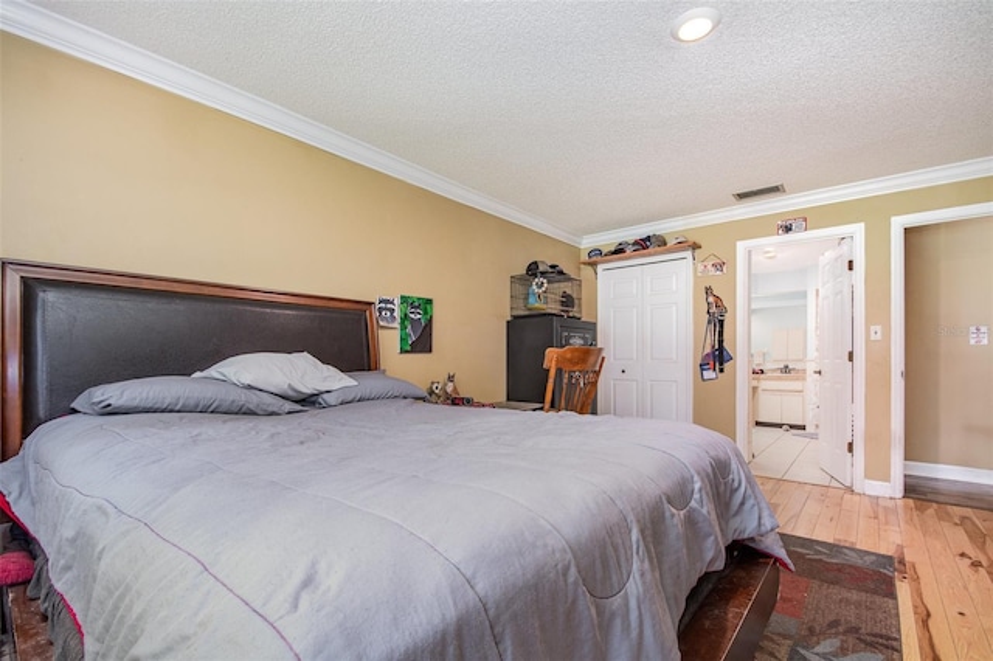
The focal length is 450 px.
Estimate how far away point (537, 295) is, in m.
4.14
